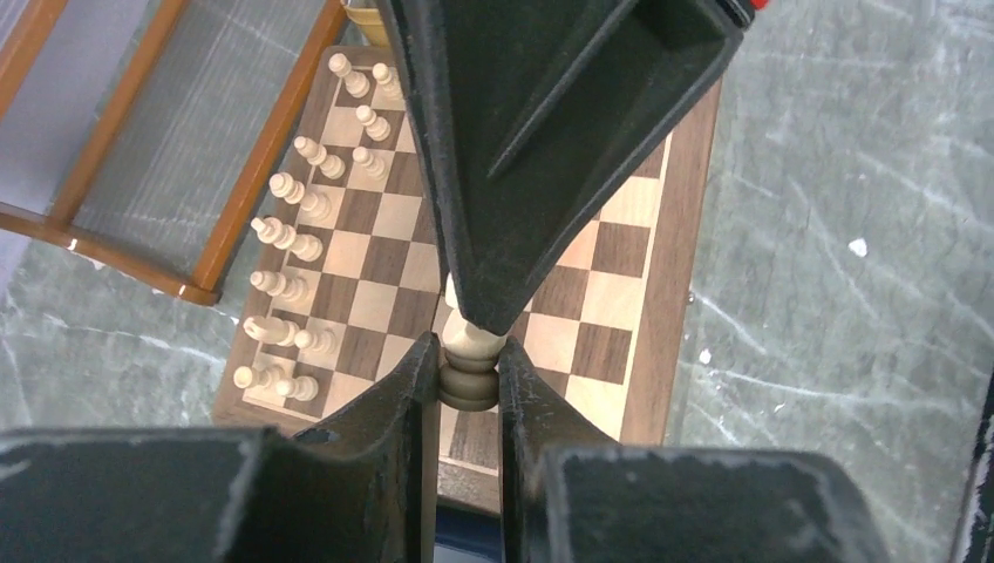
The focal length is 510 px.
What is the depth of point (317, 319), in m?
0.337
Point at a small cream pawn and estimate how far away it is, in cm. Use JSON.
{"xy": [298, 387], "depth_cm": 31.0}
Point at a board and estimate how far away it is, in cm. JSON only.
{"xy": [378, 304], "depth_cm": 32.8}
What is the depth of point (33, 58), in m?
0.270
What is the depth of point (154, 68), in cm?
45.7
